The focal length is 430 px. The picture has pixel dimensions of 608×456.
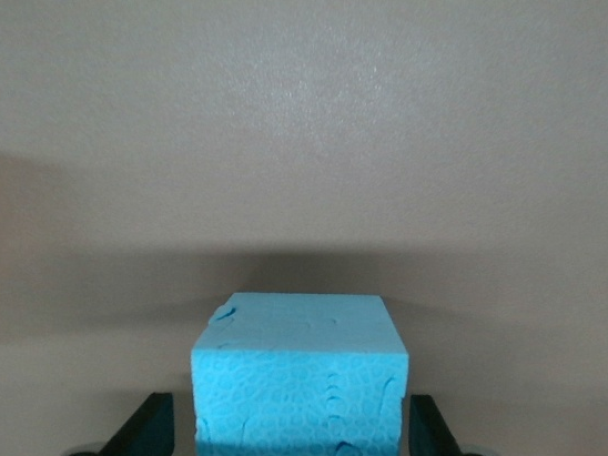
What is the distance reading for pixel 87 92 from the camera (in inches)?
6.50

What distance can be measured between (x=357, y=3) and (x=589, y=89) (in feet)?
0.31

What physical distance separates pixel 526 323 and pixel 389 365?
92 mm

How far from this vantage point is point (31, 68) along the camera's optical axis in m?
0.16

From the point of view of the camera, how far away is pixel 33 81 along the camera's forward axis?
0.17 m

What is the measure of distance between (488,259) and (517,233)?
1.5 centimetres

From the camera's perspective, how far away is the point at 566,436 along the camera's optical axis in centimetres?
17.7

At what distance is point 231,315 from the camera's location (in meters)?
0.14

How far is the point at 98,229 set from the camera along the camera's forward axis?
171 mm

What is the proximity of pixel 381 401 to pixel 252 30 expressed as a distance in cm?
13.5

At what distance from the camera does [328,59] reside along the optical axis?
0.16 metres

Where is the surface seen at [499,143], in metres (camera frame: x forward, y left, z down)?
(0.164, -0.076, -0.033)

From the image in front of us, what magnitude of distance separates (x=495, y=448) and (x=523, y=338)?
50mm

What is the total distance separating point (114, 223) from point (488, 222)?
0.482 feet

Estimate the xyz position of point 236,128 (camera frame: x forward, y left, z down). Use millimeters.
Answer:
(165, 25, -38)

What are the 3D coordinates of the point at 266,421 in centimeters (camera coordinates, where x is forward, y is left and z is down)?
(11.3, 1.0, 5.1)

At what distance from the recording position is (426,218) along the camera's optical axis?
0.550 feet

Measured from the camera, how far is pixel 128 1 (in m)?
0.16
